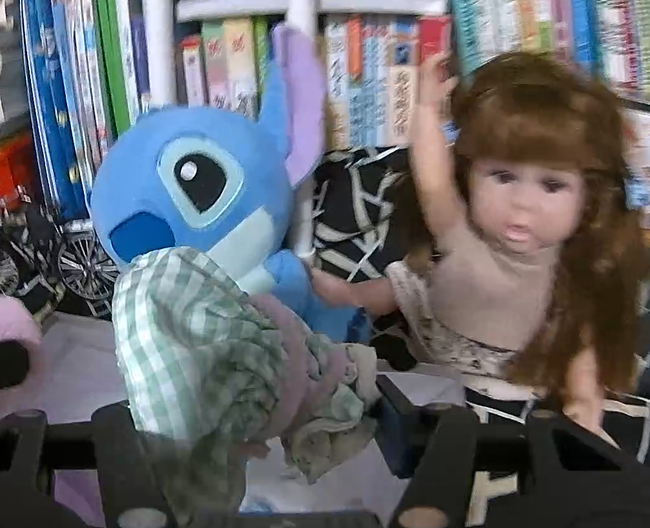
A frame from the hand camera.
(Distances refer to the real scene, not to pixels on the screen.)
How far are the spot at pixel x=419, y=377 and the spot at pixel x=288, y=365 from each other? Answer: around 19.3 cm
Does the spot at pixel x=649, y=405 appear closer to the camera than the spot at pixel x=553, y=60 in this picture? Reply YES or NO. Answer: NO
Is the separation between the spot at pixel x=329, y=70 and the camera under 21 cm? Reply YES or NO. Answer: NO
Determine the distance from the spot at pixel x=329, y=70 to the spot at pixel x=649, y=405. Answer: around 36.1 cm
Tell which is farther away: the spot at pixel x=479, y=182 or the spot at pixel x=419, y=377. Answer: the spot at pixel x=419, y=377
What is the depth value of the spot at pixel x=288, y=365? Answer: around 12.7 cm
